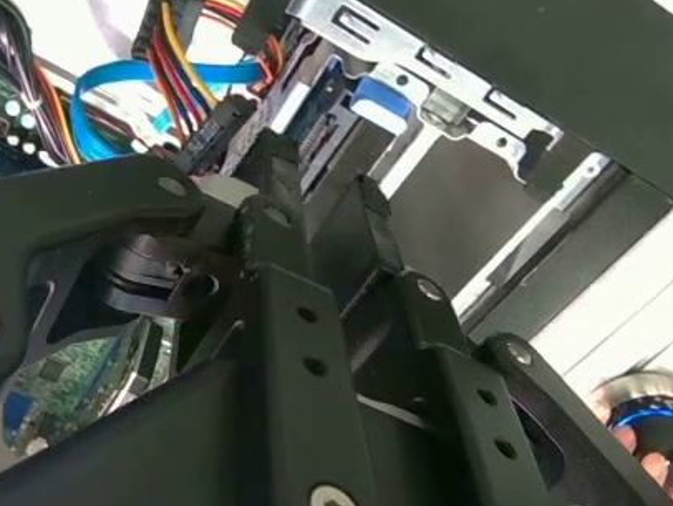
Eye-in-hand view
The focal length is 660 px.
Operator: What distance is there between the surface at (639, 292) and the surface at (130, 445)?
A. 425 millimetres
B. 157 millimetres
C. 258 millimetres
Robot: A.
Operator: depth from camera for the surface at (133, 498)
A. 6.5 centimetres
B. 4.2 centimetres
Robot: A.
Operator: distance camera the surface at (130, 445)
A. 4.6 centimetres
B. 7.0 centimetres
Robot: B.
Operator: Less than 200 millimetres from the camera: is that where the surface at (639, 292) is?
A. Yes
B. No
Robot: B.
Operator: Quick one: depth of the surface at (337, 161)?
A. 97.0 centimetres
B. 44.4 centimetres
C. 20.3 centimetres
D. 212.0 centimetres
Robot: C.
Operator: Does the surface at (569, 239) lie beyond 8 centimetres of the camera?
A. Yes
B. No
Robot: A.
